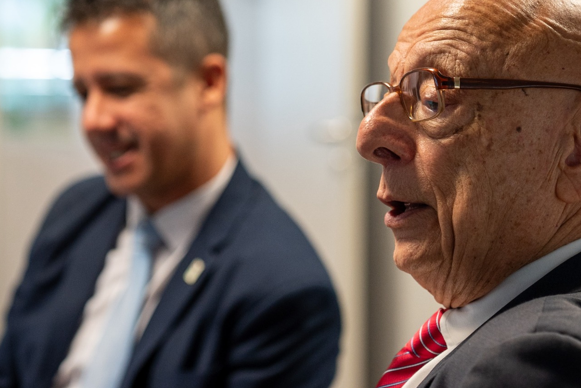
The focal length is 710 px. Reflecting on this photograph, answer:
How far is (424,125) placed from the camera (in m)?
0.71

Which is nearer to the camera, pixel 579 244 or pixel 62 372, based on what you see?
pixel 579 244

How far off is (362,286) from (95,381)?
1.26m

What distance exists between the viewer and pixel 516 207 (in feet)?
2.23

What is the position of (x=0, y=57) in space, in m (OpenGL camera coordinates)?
(-1.13, 0.53, -2.74)

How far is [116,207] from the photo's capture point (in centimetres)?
169

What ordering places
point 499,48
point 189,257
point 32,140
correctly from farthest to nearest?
point 32,140, point 189,257, point 499,48

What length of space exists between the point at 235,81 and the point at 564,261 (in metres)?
2.05

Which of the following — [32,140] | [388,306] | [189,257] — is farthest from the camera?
[32,140]

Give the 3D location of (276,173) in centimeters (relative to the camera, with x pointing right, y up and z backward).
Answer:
(-5, 8, -258)

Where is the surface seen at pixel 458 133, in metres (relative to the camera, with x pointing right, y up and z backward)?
(0.16, 0.06, -0.69)

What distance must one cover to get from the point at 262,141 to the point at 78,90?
108cm

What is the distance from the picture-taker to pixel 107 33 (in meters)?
1.48

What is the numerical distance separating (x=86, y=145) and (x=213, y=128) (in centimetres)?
133

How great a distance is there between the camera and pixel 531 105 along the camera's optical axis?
2.18ft

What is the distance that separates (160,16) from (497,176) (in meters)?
1.01

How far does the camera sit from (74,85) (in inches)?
61.5

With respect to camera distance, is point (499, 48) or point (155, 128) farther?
point (155, 128)

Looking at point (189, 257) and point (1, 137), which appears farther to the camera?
point (1, 137)

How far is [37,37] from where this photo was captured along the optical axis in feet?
9.08

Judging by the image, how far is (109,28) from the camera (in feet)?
4.86

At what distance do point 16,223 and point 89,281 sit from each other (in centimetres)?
136

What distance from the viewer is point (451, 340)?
73 centimetres
